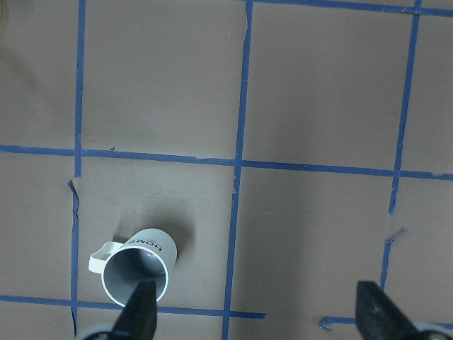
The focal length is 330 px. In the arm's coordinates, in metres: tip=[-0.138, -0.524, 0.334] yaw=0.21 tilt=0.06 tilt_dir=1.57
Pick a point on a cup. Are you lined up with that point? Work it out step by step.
Cup: pixel (146, 258)
Spot straight below the gripper: (235, 197)
Offset right in the picture ≈ -0.138 m
Offset up in the picture ≈ -0.092 m
Picture right, in the arm's axes = (cos(yaw), sin(yaw)) = (cos(0.21), sin(0.21)) = (0.978, 0.208)
Picture up, in the arm's axes = (-sin(yaw), cos(yaw)) = (-0.208, 0.978)
Move = offset right × picture right + offset up × picture up = -0.138 × (0.978, 0.208) + (-0.092) × (-0.208, 0.978) = (-0.116, -0.119) m
Target = tip + move = (-0.138, -0.524) + (-0.116, -0.119) = (-0.254, -0.643) m
Length of the move = √((-0.116)² + (-0.119)²) = 0.166 m
Lined up (within 0.02 m)? 0.166 ≥ 0.02, so no
